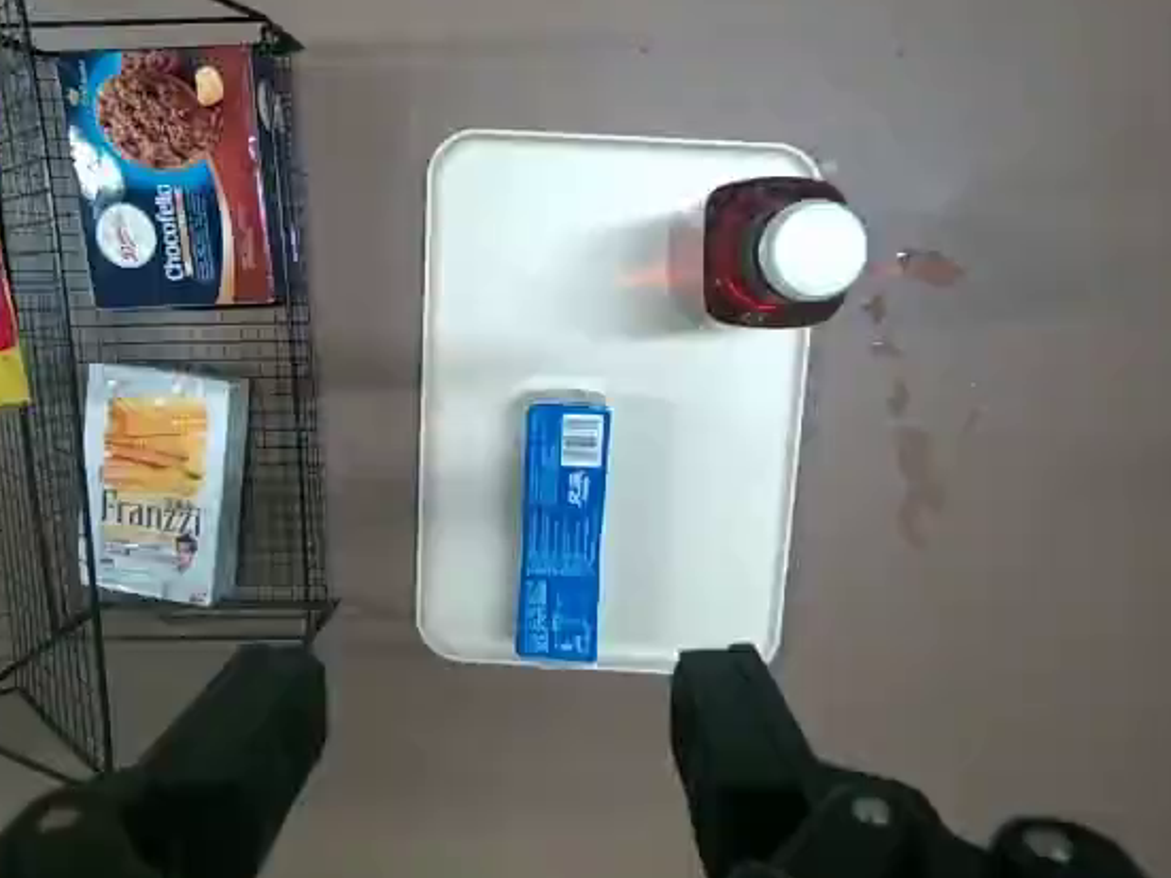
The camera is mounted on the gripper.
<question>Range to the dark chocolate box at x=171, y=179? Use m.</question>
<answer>Around 0.506 m</answer>
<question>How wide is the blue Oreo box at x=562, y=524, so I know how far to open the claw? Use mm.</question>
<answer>Around 54 mm</answer>
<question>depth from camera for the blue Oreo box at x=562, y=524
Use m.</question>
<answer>Around 0.535 m</answer>
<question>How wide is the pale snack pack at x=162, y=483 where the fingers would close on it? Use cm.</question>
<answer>Around 10.0 cm</answer>
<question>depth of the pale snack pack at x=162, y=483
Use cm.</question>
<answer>Around 55.0 cm</answer>
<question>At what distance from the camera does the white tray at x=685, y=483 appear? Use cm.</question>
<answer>Around 59.2 cm</answer>
